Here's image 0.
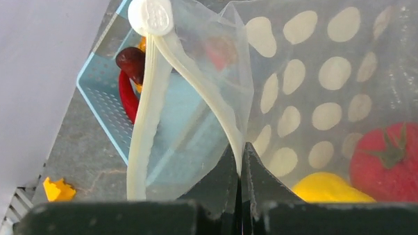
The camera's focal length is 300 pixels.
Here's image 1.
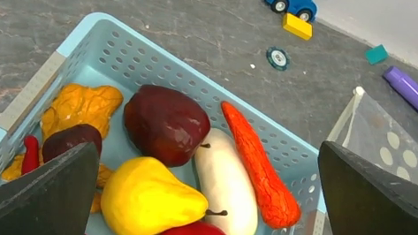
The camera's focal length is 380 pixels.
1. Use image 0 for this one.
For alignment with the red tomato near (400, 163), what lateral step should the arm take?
15.8 cm right
